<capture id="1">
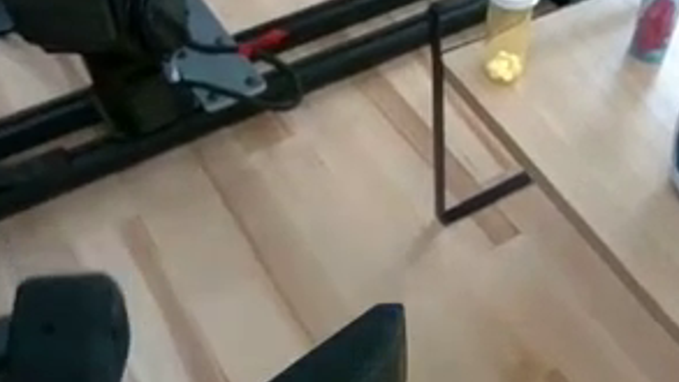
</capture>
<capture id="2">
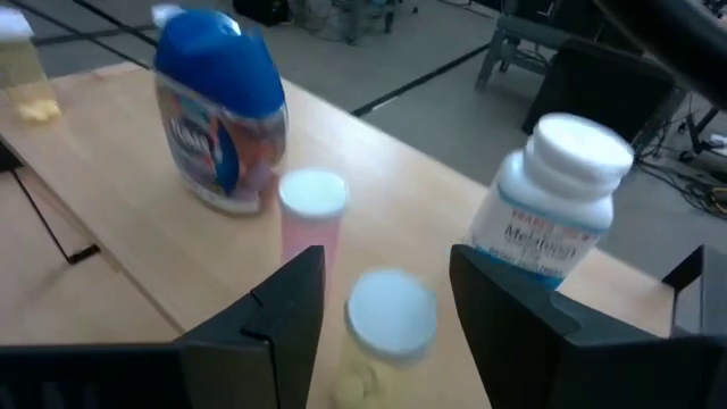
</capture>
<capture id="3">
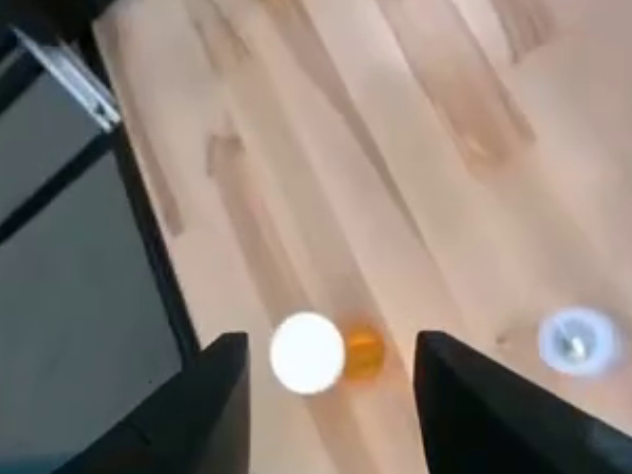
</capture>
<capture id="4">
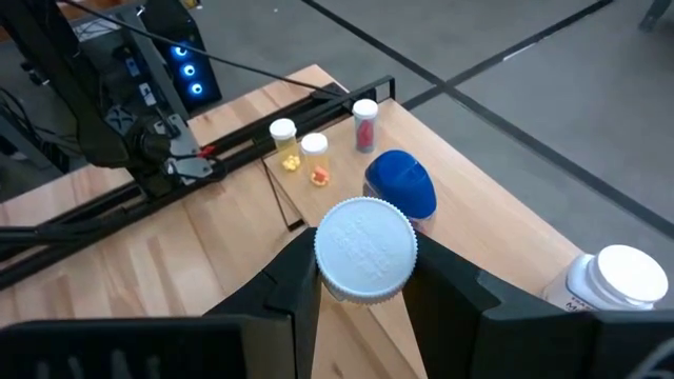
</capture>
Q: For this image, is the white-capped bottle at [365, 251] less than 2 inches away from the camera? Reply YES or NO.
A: NO.
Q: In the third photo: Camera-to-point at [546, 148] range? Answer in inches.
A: Roughly 15.7 inches.
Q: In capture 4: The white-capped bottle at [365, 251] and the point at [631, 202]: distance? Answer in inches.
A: Roughly 72.6 inches.
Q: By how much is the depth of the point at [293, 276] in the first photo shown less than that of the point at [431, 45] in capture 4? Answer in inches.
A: 71.0 inches.
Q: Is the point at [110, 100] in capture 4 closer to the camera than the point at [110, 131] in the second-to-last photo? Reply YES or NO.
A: YES.
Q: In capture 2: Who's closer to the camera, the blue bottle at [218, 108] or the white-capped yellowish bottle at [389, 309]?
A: The white-capped yellowish bottle.
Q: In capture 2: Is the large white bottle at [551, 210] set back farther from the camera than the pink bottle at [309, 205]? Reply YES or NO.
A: YES.
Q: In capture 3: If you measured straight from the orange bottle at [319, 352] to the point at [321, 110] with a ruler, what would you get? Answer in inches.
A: Roughly 7.2 inches.
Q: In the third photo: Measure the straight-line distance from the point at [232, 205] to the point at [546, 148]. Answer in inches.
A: Roughly 8.8 inches.
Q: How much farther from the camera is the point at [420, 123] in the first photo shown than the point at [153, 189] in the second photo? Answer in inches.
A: 15.5 inches.
